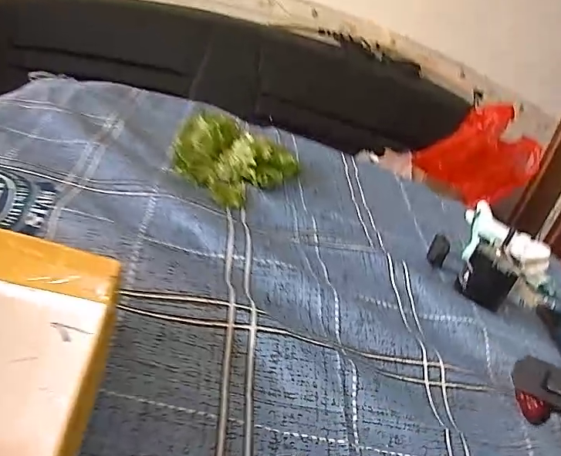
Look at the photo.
(1) Is the blue plaid bed cover at x=372, y=368 at less than 0.6 m from the camera? (Y/N)
Solution: Y.
(2) Give a pixel on a yellow-rimmed box, and its distance along the optical axis in m.
Solution: x=79, y=271, 0.26 m
(3) Estimate the distance from the camera to the spot at pixel x=315, y=217.
Solution: Depth: 0.49 m.
